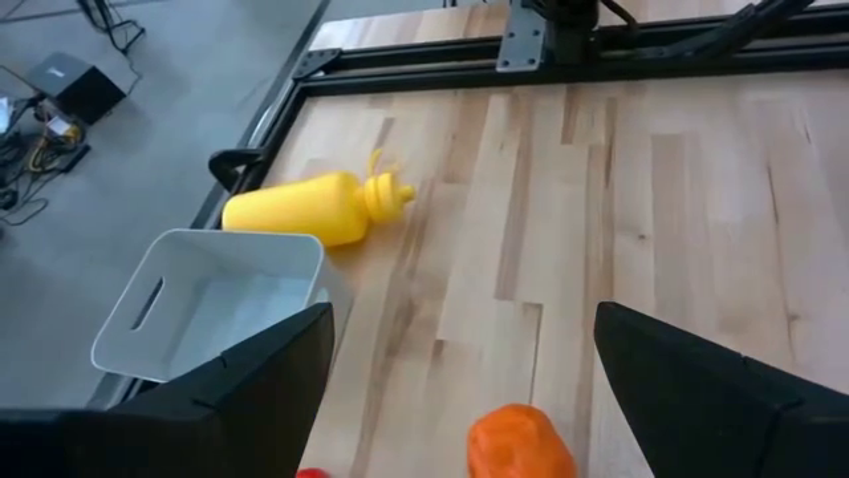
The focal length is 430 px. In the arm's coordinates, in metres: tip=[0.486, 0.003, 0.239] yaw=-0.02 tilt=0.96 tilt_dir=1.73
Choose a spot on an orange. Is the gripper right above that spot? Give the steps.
Orange: pixel (522, 445)
Going straight down, the gripper lands at: (523, 440)
Gap right in the picture ≈ -0.001 m
Gap up in the picture ≈ -0.003 m
Picture right, in the arm's axes = (cos(yaw), sin(yaw)) = (cos(-0.02), sin(-0.02)) = (1.000, -0.020)
Picture up, in the arm's axes = (-sin(yaw), cos(yaw)) = (0.020, 1.000)
Move = gap right · picture right + gap up · picture up = -0.001 · (1.000, -0.020) + (-0.003) · (0.020, 1.000) = (-0.001, -0.003) m
Target = tip + move = (0.486, 0.003) + (-0.001, -0.003) = (0.485, 0.000) m
Distance to move = √((-0.001)² + (-0.003)²) = 0.003 m
Lined up (within 0.02 m)? 0.003 < 0.02, so yes
